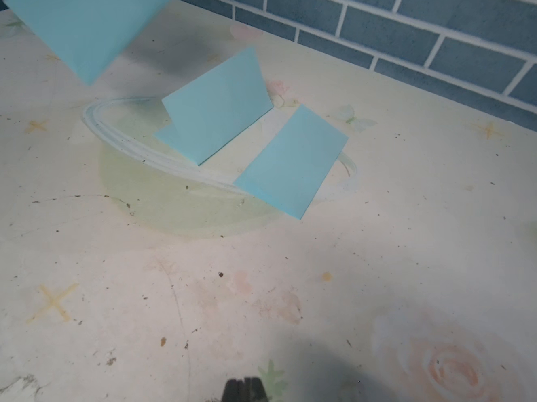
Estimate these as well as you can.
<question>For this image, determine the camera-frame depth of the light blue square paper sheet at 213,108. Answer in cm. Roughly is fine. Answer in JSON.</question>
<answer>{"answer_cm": 26}</answer>
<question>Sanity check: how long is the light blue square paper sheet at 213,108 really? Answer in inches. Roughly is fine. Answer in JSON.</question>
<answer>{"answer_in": 5}</answer>
